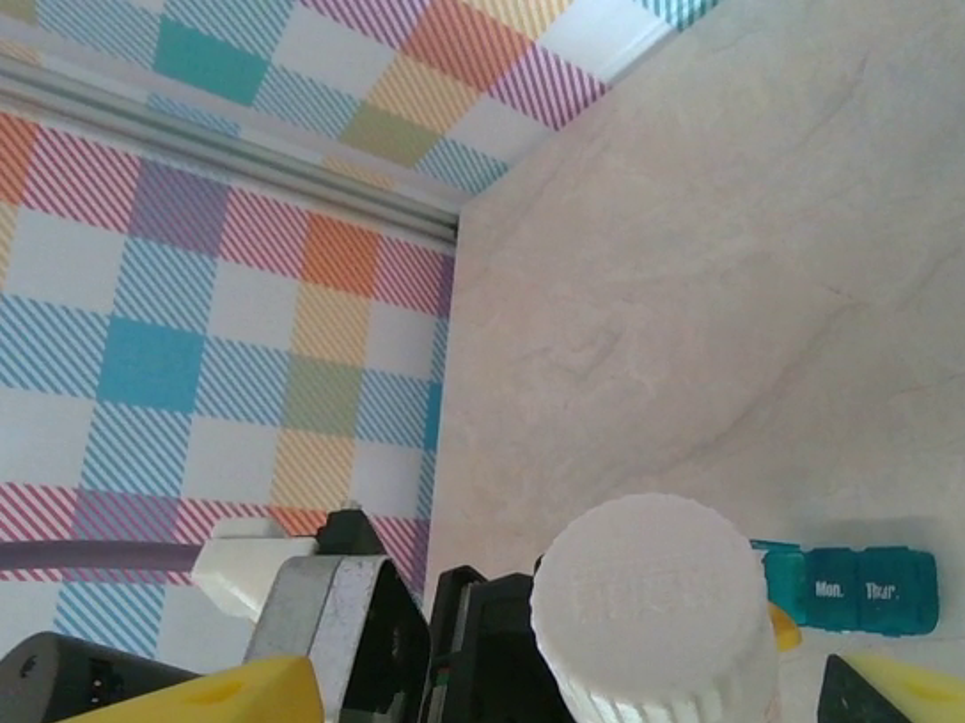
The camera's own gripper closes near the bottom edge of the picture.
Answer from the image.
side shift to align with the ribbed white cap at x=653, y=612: right 0.014m
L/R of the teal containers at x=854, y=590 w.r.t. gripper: right
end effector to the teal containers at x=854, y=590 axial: 0.196m
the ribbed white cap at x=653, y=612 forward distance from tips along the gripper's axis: 0.022m
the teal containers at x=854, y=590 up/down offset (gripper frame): down 0.144m
